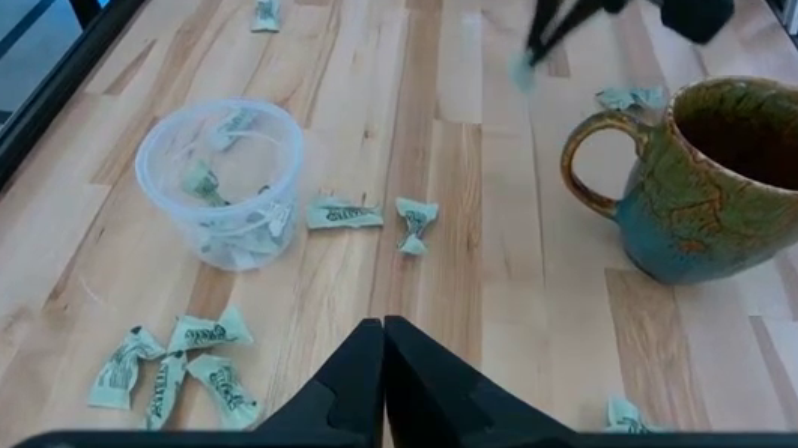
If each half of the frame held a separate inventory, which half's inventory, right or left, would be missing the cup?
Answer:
right
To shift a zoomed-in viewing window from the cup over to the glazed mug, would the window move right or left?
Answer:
right
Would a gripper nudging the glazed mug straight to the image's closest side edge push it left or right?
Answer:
right
